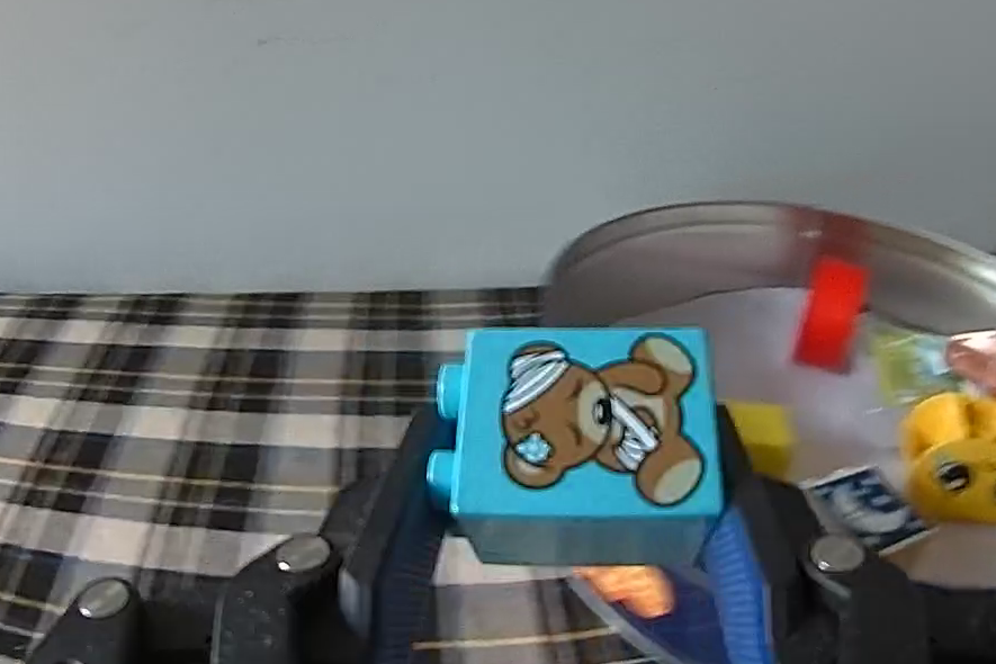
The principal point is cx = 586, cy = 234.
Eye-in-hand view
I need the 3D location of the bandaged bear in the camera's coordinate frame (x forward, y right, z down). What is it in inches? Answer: (3.7, 0.1, 1.0)
